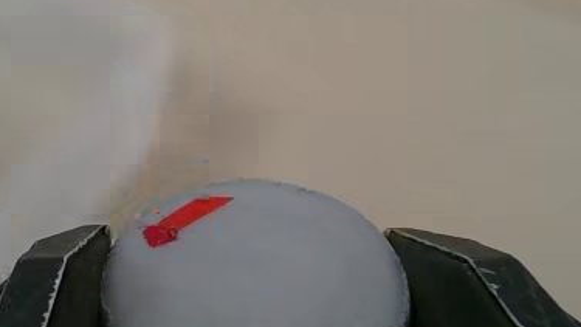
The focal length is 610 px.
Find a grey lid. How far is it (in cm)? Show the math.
Location: (256, 306)
Edge pixels: (103, 313), (409, 313)
Size in pixels = 409 - 103 = 306 px
Physical size ≈ 4.4 cm
Depth = focal length × physical size / size in pixels = 610 × 4.4 / 306 = 8.8 cm
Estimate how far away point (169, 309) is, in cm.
8.6
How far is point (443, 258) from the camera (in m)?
0.08
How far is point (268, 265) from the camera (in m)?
0.09
